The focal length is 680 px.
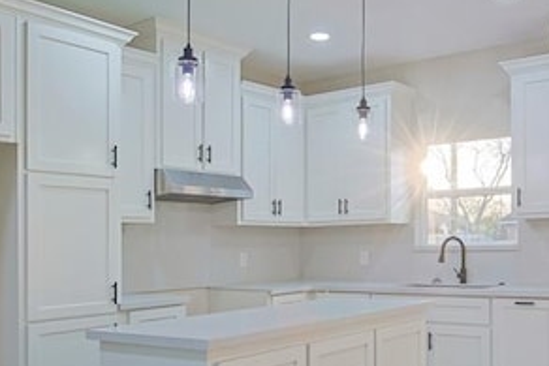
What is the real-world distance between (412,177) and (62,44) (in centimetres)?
288

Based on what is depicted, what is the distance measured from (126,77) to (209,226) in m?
1.43

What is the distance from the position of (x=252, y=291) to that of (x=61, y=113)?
195 centimetres

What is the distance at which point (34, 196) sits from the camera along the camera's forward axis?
11.9 feet

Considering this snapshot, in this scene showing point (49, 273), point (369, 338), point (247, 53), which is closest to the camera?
point (369, 338)

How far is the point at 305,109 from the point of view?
5.88 m

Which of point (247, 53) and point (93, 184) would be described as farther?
point (247, 53)

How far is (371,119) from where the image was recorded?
5.46 metres

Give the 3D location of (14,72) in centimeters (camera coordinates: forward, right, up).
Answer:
(362, -129, 55)

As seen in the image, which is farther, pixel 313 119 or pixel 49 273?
pixel 313 119

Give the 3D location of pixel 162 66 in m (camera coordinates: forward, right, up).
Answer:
(4.70, -0.73, 0.77)

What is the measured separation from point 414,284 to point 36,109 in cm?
304

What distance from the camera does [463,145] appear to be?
532cm

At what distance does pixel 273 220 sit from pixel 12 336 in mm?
2430

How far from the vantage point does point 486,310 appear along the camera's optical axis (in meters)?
4.38

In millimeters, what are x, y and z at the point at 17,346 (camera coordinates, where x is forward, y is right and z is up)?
(3524, -1287, -834)

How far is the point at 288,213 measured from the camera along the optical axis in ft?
18.6

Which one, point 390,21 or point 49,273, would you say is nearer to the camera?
point 49,273

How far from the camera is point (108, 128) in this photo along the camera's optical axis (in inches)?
158

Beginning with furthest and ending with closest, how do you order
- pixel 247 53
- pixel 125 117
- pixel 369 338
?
1. pixel 247 53
2. pixel 125 117
3. pixel 369 338

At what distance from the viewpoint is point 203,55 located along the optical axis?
4.98 metres

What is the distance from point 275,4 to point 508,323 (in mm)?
2555

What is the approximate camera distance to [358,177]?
5527mm
